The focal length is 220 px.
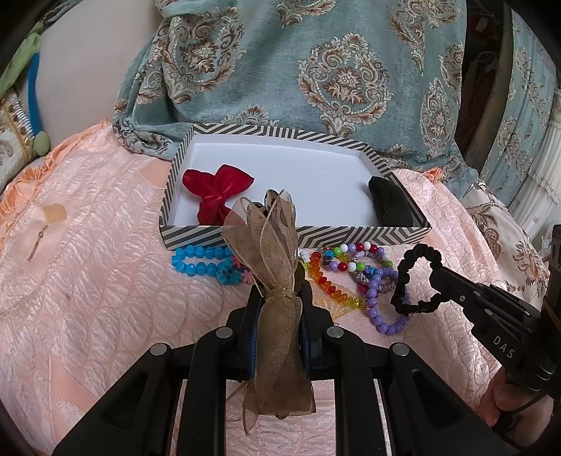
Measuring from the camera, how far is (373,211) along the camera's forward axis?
29.5 cm

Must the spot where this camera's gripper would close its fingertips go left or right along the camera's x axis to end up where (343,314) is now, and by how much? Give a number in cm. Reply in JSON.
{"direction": "right", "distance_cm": 5.6}

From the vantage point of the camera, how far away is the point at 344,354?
65 mm

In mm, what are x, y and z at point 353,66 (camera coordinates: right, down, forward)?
(157, -361, 336)

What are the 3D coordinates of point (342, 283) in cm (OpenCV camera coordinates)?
(6.2, 4.8, 20.4)

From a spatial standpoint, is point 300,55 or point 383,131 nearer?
point 300,55

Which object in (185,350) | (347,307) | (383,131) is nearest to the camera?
(185,350)

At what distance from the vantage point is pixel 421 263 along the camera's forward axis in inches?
9.63

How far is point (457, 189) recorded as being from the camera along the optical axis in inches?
17.71

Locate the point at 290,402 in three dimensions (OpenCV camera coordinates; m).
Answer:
(0.004, 0.068, 0.069)

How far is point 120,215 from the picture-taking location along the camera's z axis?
18.5 centimetres

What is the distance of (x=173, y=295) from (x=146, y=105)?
366mm

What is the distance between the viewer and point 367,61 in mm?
329

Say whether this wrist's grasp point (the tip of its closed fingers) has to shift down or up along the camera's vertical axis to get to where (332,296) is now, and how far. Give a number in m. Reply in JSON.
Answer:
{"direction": "down", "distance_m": 0.022}

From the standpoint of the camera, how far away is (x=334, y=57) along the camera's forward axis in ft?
1.066

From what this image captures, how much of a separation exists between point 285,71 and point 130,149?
0.327 meters

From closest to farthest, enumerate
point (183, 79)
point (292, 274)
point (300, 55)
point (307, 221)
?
point (292, 274) → point (307, 221) → point (183, 79) → point (300, 55)

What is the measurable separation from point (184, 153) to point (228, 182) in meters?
0.093

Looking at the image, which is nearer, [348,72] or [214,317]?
[214,317]

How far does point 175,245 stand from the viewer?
0.598 feet

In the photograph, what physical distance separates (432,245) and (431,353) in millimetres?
176

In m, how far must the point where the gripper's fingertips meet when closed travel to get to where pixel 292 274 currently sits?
0.027

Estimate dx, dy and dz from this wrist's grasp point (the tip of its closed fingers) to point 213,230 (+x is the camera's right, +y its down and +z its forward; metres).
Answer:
(-0.057, -0.039, 0.046)

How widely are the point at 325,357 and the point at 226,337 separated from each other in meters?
0.039

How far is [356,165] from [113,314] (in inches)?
16.69

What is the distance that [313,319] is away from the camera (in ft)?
0.287

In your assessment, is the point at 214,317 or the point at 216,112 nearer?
the point at 214,317
